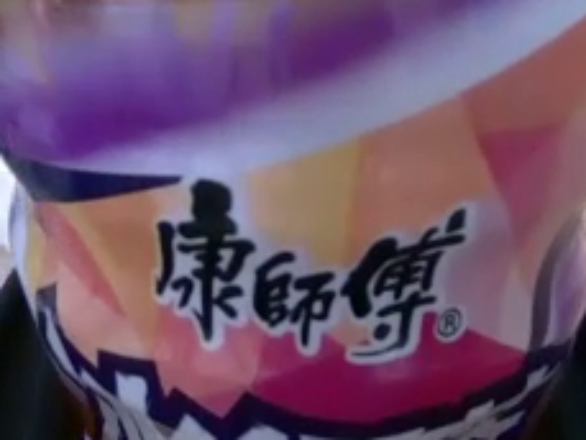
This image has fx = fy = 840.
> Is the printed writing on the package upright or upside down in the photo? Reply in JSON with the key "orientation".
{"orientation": "upright"}
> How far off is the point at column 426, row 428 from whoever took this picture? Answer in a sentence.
From the look of it, the point at column 426, row 428 is 0.080 meters from the camera.
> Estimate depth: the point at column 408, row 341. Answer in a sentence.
The camera depth at the point at column 408, row 341 is 0.074 meters.
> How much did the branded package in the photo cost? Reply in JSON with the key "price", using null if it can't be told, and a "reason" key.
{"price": null, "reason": "The photo does not show what the package cost."}
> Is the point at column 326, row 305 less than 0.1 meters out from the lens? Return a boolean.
true
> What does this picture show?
It is a close-up of a colorful package in purple, orange and pink, with the Chinese brand name 康師傅 in black characters outlined in white.
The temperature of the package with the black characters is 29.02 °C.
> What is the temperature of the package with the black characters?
29.02 °C
